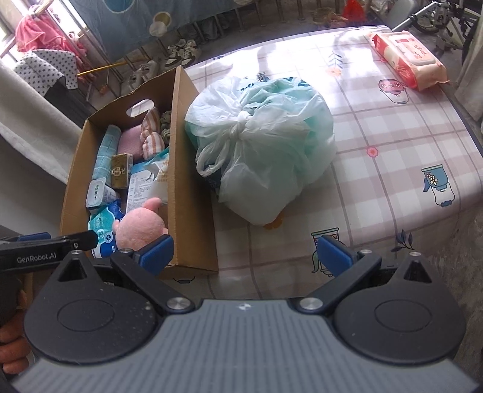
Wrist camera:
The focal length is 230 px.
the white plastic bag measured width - 189 mm
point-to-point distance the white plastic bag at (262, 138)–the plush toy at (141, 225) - 228 mm
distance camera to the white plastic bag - 254 mm
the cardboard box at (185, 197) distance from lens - 280 mm
